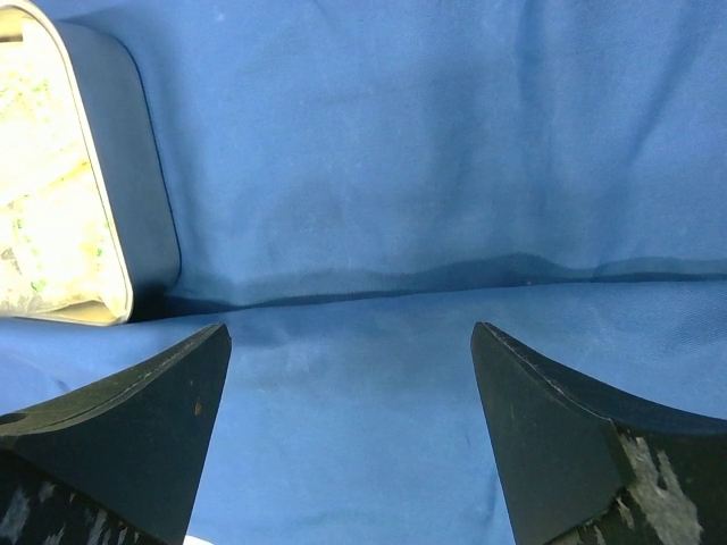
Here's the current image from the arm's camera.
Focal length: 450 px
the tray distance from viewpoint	209 millimeters
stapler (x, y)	stapler not visible
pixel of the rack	not visible
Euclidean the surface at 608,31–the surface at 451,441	196 millimeters
